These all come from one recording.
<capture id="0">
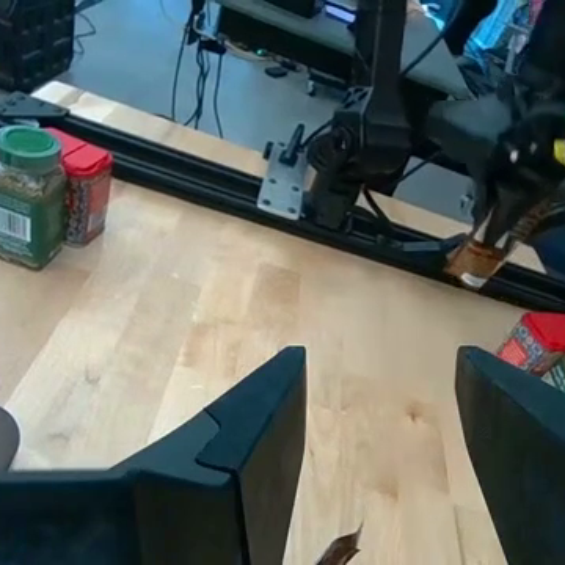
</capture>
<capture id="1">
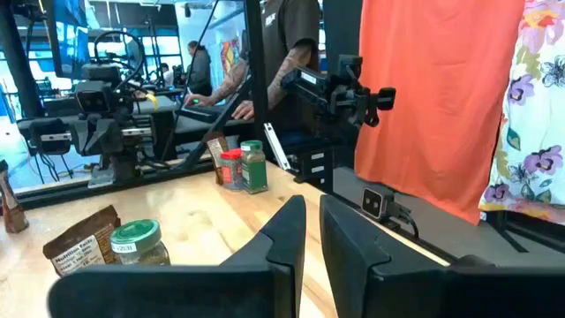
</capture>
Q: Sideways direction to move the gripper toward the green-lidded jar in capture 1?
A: left
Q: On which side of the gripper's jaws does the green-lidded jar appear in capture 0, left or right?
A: left
